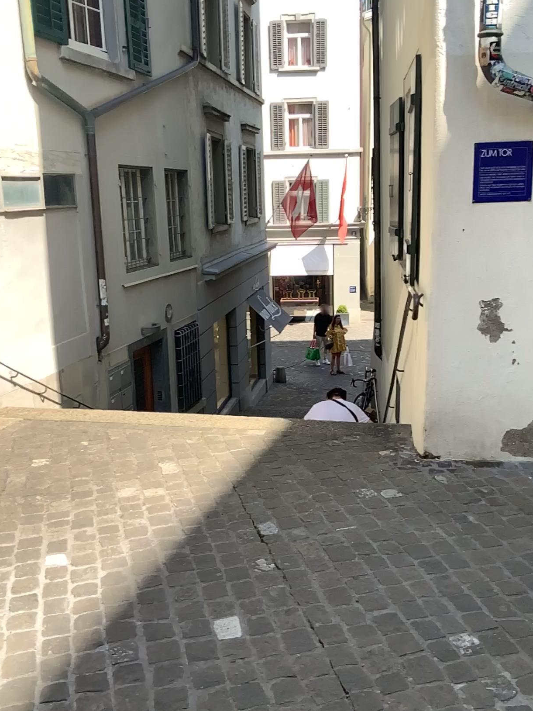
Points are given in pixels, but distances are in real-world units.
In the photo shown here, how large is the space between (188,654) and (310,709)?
43 cm

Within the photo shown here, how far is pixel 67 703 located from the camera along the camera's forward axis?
196cm

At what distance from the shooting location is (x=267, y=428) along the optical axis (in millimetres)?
4398

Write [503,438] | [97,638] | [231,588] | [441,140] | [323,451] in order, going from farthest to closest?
[323,451], [503,438], [441,140], [231,588], [97,638]

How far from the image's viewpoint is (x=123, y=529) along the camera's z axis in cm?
295

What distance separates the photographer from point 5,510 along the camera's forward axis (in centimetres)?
319

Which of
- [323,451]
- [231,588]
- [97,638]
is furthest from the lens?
[323,451]

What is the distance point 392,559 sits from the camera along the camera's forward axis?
2687mm

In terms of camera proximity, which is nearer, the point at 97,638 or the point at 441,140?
the point at 97,638

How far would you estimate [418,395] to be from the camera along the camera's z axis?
3.67 meters

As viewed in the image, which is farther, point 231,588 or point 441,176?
point 441,176

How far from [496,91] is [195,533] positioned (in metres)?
2.45

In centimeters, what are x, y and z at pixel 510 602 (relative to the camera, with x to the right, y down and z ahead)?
(85, 86, 240)

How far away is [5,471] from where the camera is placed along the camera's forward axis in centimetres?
374

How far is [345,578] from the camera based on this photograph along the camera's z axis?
2.55 meters

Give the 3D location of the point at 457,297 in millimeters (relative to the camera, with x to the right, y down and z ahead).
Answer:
(962, -292, 3497)

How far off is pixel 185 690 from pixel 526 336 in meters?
2.39

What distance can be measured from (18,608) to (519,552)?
1.87m

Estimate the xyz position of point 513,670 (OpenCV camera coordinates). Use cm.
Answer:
(74, 94, 207)

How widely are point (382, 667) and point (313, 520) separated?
0.98 m

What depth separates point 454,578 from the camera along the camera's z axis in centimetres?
255

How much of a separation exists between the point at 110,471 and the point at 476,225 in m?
2.25
